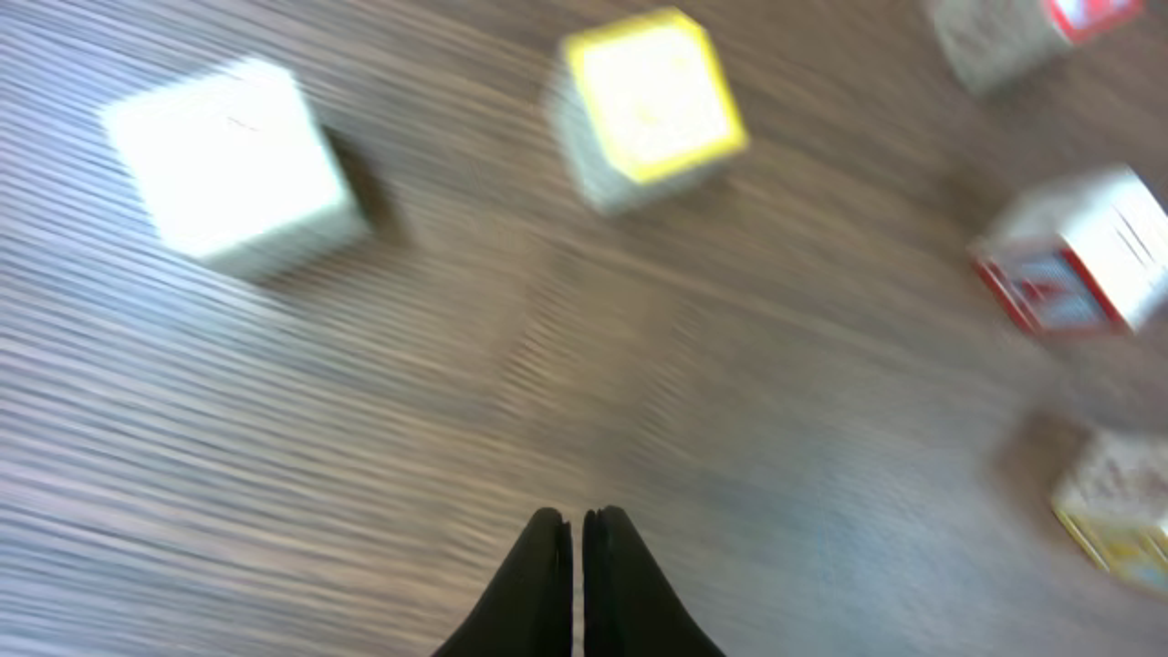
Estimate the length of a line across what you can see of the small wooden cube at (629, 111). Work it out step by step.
True size ≈ 4.1 cm
Edge pixels: (559, 138), (721, 77)
Size in pixels = √((721 − 559)² + (138 − 77)²) = 173 px
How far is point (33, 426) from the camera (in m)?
0.124
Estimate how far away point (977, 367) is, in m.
0.177
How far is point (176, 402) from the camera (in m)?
0.130
